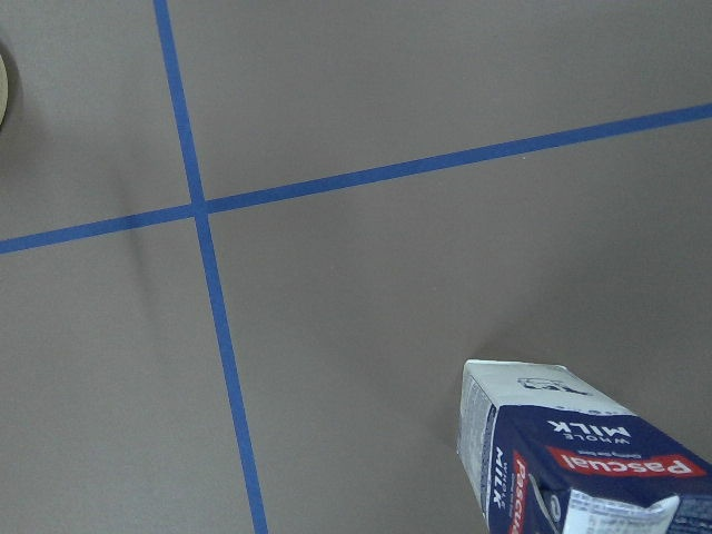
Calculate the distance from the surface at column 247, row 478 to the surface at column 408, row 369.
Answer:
0.147 m.
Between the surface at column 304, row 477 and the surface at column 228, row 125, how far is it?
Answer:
0.269 m.
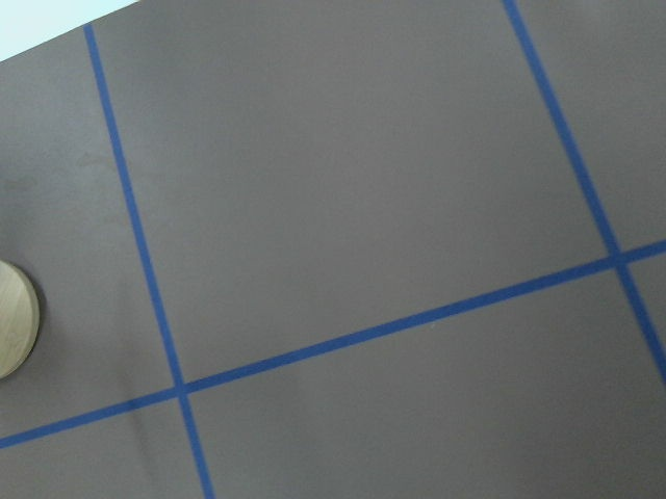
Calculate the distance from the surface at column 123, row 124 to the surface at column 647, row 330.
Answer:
0.511 m.
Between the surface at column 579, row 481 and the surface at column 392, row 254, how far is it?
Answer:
0.234 m.
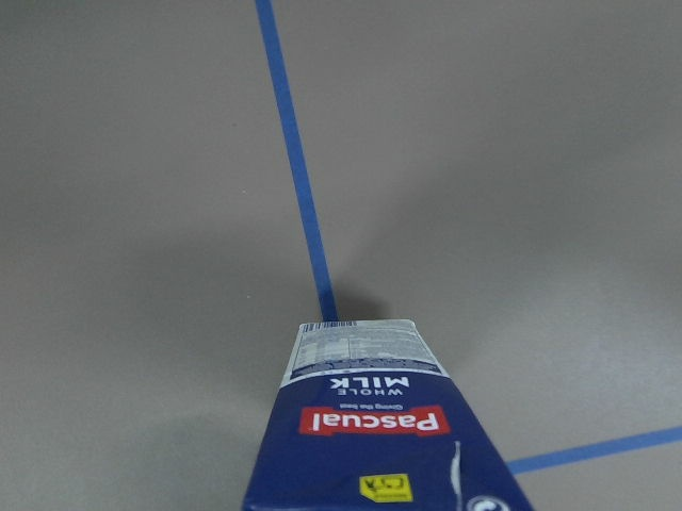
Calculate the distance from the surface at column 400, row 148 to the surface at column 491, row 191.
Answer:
0.063 m.
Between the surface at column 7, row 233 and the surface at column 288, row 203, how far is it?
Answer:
0.181 m.
